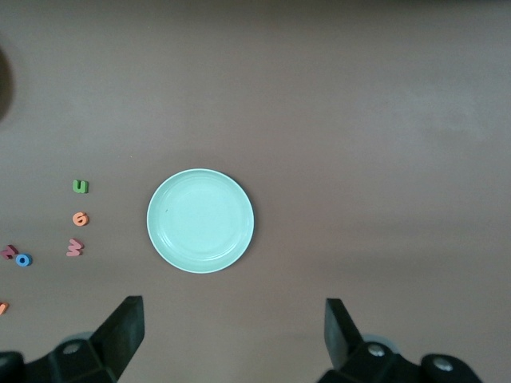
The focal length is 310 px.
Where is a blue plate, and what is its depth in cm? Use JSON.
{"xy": [200, 211], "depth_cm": 59.2}
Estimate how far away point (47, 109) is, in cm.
57.3
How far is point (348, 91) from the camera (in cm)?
56.9
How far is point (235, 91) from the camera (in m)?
0.569
